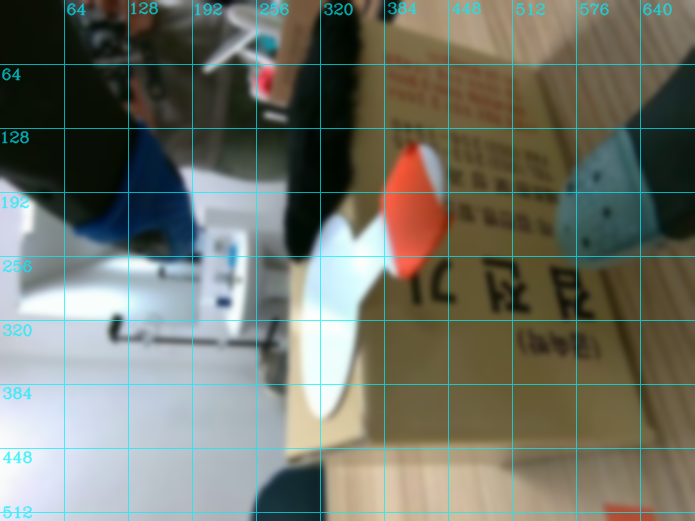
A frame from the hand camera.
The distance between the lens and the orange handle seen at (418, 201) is 9.8 centimetres.
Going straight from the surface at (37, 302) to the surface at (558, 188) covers 266.6 centimetres.
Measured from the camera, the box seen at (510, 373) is 13.5 centimetres away.
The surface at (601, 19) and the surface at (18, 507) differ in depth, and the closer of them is the surface at (601, 19).
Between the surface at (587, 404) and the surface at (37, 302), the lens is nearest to the surface at (587, 404).
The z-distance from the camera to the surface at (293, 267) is 22.0 centimetres.
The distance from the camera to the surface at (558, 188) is 18.5 centimetres.
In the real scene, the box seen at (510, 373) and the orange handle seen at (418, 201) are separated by 7.0 centimetres, point to point.
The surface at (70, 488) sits 133.6 centimetres from the camera.
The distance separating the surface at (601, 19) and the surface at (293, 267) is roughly 17.3 centimetres.
